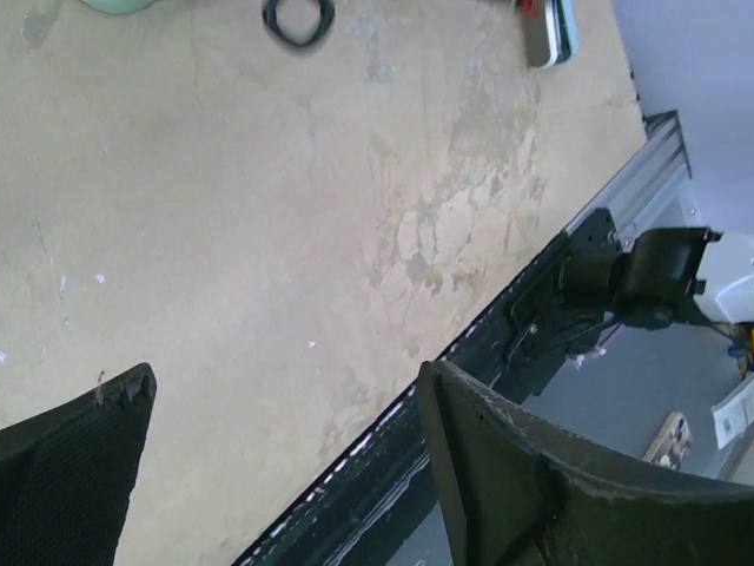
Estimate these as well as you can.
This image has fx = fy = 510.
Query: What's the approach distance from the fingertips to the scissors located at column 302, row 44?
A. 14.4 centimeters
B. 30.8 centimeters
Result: B.
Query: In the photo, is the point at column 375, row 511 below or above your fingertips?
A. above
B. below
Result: B.
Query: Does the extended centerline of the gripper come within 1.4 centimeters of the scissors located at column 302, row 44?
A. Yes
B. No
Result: B.
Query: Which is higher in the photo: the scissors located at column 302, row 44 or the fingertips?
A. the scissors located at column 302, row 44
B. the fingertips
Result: A.
